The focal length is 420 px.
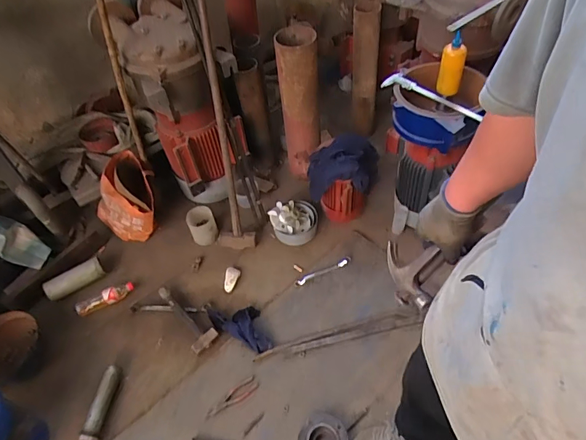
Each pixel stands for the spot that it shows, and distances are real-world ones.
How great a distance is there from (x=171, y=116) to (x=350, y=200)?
74.1cm

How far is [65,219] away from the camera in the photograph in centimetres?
181.3

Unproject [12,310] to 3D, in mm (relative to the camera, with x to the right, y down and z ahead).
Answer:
(-1035, 333, 1544)

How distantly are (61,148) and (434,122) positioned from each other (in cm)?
159.9

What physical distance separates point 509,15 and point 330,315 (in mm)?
1239

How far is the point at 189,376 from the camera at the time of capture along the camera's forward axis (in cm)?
143.7

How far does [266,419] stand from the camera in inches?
52.13

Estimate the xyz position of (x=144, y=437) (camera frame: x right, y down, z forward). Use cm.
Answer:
(-46.8, 68.5, 131.6)

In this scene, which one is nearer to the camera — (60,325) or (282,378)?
(282,378)

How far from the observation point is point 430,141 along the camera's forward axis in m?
1.375

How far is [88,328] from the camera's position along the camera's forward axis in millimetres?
1582

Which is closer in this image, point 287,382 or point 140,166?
point 287,382

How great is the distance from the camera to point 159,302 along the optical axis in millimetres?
1623

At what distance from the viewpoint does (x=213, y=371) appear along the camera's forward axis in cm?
142.7

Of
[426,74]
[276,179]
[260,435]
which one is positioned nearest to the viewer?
[260,435]

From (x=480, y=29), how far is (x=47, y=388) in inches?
78.95

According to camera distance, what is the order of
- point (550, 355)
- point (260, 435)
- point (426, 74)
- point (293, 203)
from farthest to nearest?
point (293, 203), point (426, 74), point (260, 435), point (550, 355)

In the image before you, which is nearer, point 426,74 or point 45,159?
point 426,74

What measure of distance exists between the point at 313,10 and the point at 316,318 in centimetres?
184.7

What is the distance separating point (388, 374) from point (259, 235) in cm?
73.1

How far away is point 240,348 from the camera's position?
146.3 cm

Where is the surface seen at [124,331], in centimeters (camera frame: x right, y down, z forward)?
(-63.7, 42.0, 158.2)

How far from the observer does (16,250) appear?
5.479 feet
